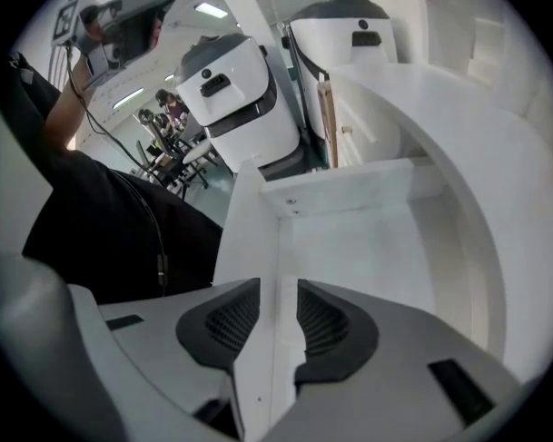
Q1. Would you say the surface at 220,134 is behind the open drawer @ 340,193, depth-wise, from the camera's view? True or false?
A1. True.

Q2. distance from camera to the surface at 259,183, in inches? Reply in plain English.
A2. From the lens, the surface at 259,183 is about 7.3 inches away.

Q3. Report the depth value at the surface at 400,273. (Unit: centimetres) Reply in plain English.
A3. The depth of the surface at 400,273 is 13.6 centimetres.

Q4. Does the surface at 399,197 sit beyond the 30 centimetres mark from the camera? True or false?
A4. False.

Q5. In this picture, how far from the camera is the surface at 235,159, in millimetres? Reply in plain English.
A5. The surface at 235,159 lies at roughly 937 millimetres from the camera.

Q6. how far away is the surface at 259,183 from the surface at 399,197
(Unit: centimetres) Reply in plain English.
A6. Measured in 3D, the distance from the surface at 399,197 to the surface at 259,183 is 20.0 centimetres.

